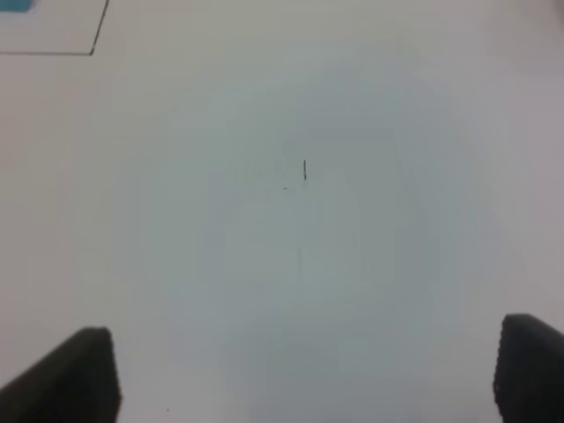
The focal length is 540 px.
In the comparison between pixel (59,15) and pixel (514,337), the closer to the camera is pixel (514,337).
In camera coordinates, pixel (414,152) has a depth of 476 millimetres.
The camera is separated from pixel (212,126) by 478 millimetres.
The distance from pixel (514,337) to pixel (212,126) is 397 millimetres.
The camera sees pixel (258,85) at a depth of 509 millimetres.
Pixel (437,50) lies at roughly 552 millimetres from the camera.
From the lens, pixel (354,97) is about 509 millimetres away.
